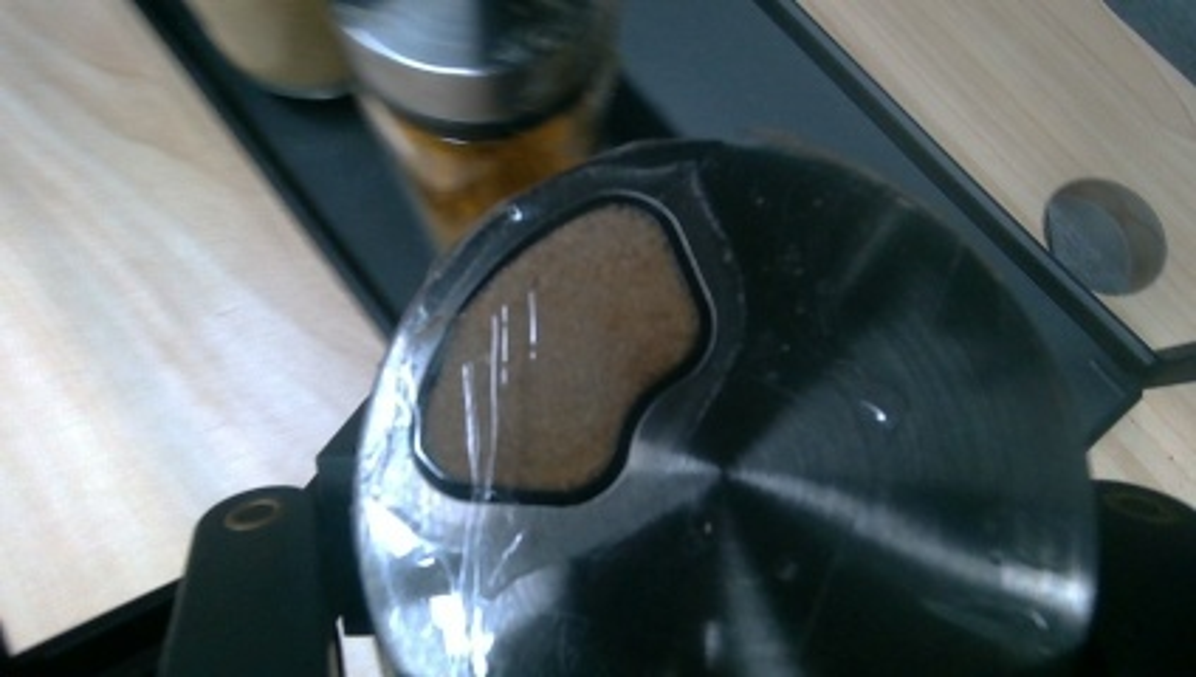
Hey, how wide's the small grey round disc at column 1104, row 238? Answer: I'd estimate 52 mm.
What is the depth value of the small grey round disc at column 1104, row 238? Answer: 253 mm, roughly.
